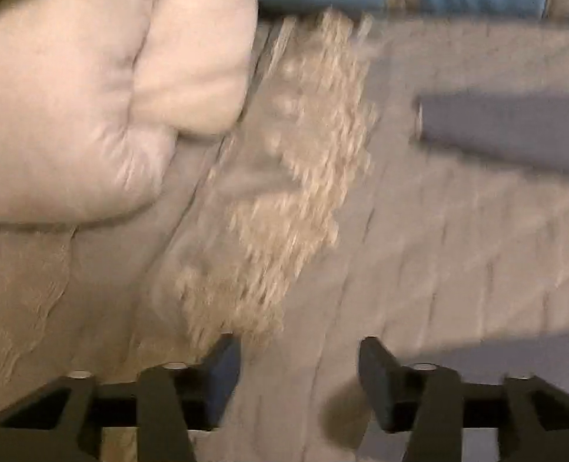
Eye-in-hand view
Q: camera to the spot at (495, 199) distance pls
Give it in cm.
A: 31.5 centimeters.
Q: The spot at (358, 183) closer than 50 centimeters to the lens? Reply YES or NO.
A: YES.
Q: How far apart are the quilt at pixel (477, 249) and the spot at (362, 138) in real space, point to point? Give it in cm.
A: 14.8 centimeters.
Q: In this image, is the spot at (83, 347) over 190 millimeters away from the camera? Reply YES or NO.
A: YES.
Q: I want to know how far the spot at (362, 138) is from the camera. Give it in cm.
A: 38.5 centimeters.
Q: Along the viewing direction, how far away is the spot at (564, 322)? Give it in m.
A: 0.239 meters.
